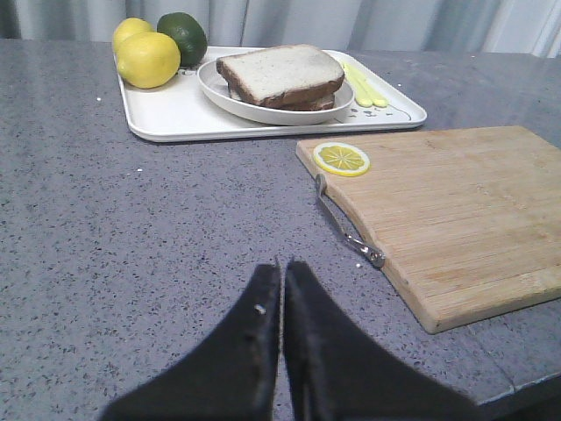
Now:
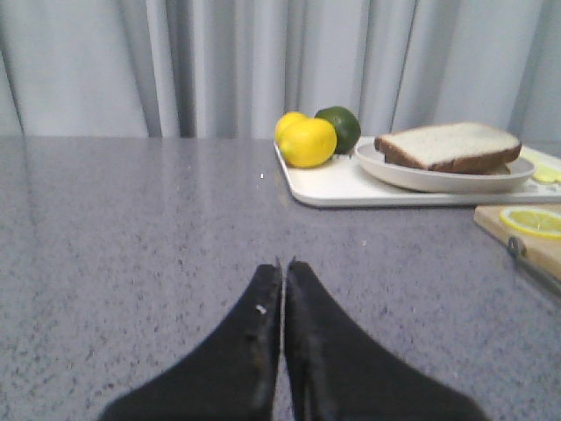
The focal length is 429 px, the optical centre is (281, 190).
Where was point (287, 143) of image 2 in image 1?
[124, 62]
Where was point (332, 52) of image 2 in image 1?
out of view
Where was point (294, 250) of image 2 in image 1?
[127, 198]
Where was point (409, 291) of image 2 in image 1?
[227, 236]
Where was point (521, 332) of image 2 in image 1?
hidden
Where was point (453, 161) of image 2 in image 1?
[284, 94]
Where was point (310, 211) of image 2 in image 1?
[148, 147]
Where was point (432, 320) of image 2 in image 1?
[240, 263]
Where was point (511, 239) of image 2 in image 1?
[317, 176]
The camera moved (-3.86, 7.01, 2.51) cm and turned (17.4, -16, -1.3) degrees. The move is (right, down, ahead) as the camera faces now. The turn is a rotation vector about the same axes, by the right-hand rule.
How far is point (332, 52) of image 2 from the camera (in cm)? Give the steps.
In image 1: out of view, so can't triangulate
Depth ≈ 69.1 cm
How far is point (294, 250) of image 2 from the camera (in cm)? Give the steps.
In image 1: (127, 198)
Lens distortion: small
Without the rotation = (127, 198) rotated by (-17.4, 16, 1.3) degrees = (248, 327)
Shift in y = 327 - 250 = 77 px
Pixels from centre = 327 - 190 = 137 px
Depth = (focal length × move down - pixels from centre × move ahead) / shift = (429 × 7.01 - 137 × 2.51) / 77 = (3007.29 - 343.87) / 77 = 2663.42 / 77 = 34.6 cm
